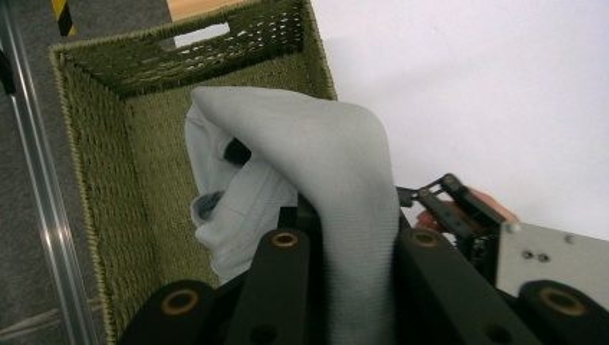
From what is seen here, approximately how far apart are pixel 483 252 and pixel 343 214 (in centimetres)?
19.0

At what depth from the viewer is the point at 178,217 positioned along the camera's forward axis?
1.307ft

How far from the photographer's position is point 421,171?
41.4cm

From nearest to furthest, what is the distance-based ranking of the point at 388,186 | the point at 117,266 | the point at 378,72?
the point at 388,186 → the point at 117,266 → the point at 378,72

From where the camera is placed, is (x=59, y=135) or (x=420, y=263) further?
(x=59, y=135)

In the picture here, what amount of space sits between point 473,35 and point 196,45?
37.1 cm

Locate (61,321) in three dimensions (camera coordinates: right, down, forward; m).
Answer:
(-0.871, 0.531, 1.106)

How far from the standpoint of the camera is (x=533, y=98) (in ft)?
1.398

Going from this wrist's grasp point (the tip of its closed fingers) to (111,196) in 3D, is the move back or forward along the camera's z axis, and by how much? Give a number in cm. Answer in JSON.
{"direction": "forward", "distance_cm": 21.4}

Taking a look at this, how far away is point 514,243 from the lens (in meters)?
0.183

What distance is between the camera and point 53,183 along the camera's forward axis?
1.140 metres

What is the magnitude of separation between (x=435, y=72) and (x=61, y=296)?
1389mm

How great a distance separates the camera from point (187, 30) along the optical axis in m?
0.326

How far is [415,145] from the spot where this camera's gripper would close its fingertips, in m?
0.337

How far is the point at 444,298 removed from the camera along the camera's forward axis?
0.054m

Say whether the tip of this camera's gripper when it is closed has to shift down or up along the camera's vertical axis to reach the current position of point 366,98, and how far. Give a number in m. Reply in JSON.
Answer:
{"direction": "up", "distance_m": 0.108}

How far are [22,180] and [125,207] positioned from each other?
3.787ft

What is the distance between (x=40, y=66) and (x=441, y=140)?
4.704 feet

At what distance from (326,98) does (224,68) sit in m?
0.164

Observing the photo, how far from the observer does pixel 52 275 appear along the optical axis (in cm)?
111.8

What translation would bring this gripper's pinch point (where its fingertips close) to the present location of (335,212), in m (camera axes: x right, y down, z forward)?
(-0.002, 0.003, -0.033)

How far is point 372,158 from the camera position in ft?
0.287

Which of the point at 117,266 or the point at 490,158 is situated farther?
the point at 490,158

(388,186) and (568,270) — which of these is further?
(568,270)

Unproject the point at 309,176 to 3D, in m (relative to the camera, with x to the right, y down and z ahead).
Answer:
(0.001, 0.001, 0.084)

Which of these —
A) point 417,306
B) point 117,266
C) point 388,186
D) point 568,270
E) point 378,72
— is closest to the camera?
point 417,306

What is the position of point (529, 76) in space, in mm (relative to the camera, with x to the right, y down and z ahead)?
(311, -133, 429)
